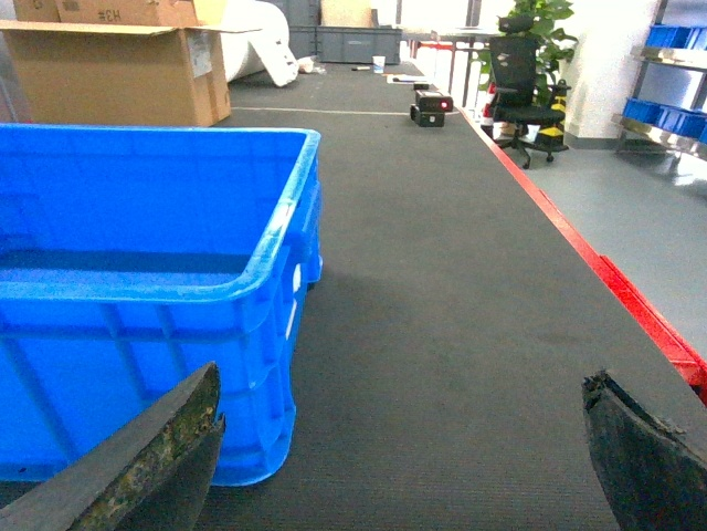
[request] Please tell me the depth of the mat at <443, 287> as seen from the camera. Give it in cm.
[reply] Depth: 54.2 cm.
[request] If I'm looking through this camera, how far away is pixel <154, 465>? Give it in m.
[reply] 0.074 m, roughly.
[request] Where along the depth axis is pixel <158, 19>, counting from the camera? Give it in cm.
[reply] Depth: 101.2 cm.
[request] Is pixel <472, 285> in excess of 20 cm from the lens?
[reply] yes
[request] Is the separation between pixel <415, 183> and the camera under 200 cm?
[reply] yes
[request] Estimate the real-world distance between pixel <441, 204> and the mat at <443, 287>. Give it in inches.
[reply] Best guess: 11.2 in.
